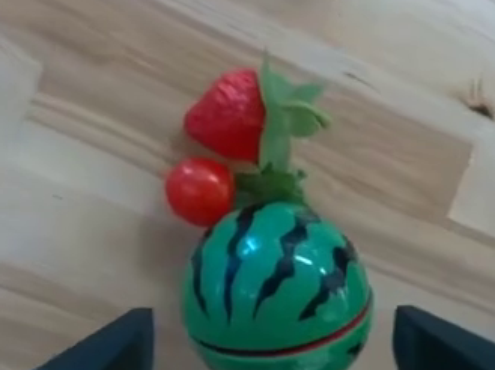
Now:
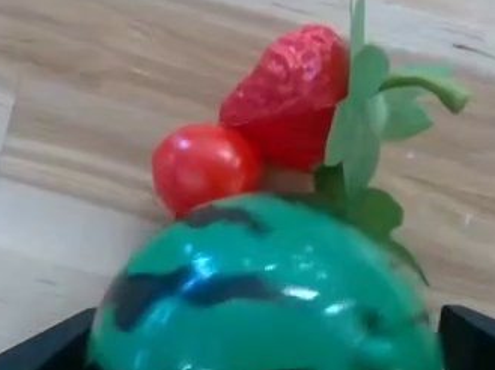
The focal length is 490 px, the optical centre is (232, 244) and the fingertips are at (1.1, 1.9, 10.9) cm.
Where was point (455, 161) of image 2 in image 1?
[333, 150]
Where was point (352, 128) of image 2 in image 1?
[273, 138]
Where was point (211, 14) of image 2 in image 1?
[188, 27]
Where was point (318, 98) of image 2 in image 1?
[249, 119]
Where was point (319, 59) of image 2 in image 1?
[248, 93]
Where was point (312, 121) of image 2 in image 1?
[247, 133]
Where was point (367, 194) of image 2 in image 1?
[286, 176]
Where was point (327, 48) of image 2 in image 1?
[252, 86]
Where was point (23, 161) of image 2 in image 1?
[46, 111]
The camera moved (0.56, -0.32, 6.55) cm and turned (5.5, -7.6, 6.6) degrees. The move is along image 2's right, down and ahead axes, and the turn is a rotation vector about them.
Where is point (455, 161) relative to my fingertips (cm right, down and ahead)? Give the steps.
In image 1: (333, 150)
Lens distortion: small
Corrected for the turn = (333, 150) rotated by (-5.5, 7.6, -6.6) degrees = (392, 181)
Parallax in x = 392 − 455 = -63 px
Pixels from centre = 392 − 232 = 160 px
Depth = (focal length × move right − pixels from centre × move ahead) / parallax = (490 × 0.56 − 160 × 6.55) / (-63) = (274.4 − 1048) / (-63) = -773.6 / (-63) = 12.3 cm
Right of the camera = (x − centre x) × depth / focal length = (455 − 232) × 12.3 / 490 = 5.6 cm
Down from the camera = (y − centre y) × depth / focal length = (161 − 244) × 12.3 / 490 = -2.1 cm
From the fingertips = (right, down, depth) − fingertips = (5.6, -2.1, 12.3) − (1.1, 1.9, 10.9) = (4.5, -4.0, 1.4) cm
Between the fingers? no
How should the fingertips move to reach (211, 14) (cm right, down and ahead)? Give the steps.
In image 1: (188, 27)
Lens distortion: small
Corrected for the turn = (188, 27) rotated by (-5.5, 7.6, -6.6) degrees = (232, 85)
Parallax in y = 85 − 14 = 71 px
Pixels from centre = 85 − 244 = -159 px
Depth = (focal length × move down − pixels from centre × move ahead) / parallax = (490 × (-0.32) − (-159) × 6.55) / 71 = (-156.8 − (-1041.45)) / 71 = 884.65 / 71 = 12.5 cm
Right of the camera = (x − centre x) × depth / focal length = (211 − 232) × 12.5 / 490 = -0.5 cm
Down from the camera = (y − centre y) × depth / focal length = (14 − 244) × 12.5 / 490 = -5.9 cm
From the fingertips = (right, down, depth) − fingertips = (-0.5, -5.9, 12.5) − (1.1, 1.9, 10.9) = (-1.6, -7.8, 1.6) cm
Between the fingers? no
